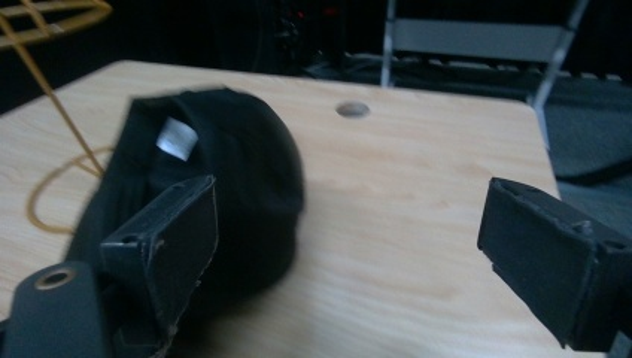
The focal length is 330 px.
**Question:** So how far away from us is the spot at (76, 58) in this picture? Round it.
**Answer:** 1.2m

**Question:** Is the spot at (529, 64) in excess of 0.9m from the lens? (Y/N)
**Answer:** Y

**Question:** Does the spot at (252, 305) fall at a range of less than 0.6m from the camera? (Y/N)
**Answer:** Y

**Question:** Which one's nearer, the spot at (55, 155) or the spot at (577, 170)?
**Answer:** the spot at (55, 155)

